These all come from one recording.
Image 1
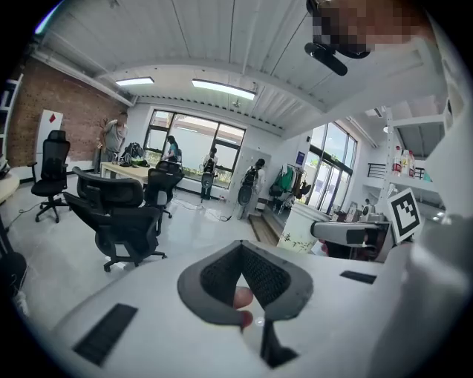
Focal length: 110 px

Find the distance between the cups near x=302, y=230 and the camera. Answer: 0.16 m
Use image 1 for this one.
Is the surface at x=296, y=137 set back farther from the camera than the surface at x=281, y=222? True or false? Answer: true
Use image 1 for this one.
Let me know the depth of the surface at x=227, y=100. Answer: 2.56 m
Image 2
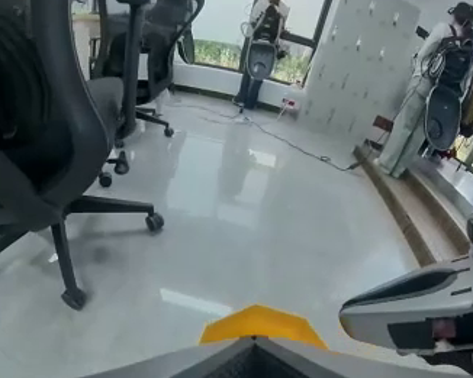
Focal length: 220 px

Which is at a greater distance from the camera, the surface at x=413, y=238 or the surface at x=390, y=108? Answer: the surface at x=390, y=108
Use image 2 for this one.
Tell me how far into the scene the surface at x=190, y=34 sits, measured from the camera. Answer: 2.31 m
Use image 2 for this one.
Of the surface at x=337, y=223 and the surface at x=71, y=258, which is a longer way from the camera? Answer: the surface at x=337, y=223
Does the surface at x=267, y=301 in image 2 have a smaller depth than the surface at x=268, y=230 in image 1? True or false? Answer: true
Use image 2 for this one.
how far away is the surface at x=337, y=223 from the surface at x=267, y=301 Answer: 0.66 m
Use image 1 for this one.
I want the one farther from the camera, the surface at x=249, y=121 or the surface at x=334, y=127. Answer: the surface at x=334, y=127
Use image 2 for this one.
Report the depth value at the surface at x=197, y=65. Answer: 3.01 m
